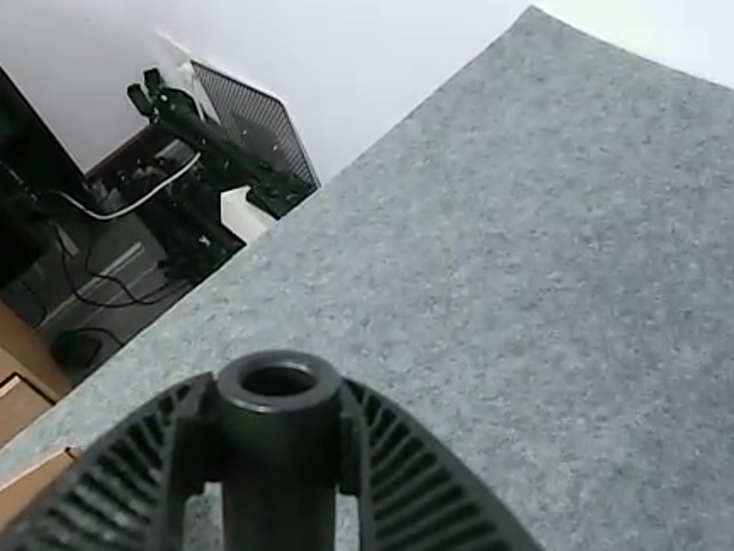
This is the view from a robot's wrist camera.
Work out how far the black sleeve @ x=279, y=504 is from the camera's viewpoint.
In camera coordinates, the black sleeve @ x=279, y=504 has a depth of 12.4 centimeters.
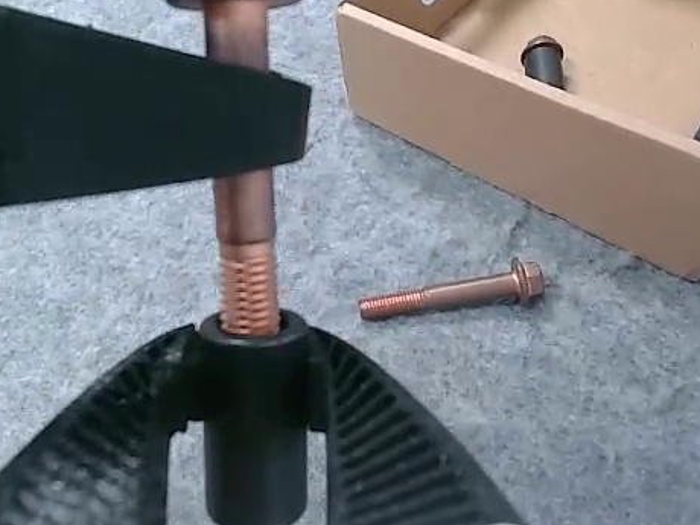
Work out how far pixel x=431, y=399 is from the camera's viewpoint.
In camera coordinates, pixel x=431, y=399 has a depth of 26.2 centimeters.
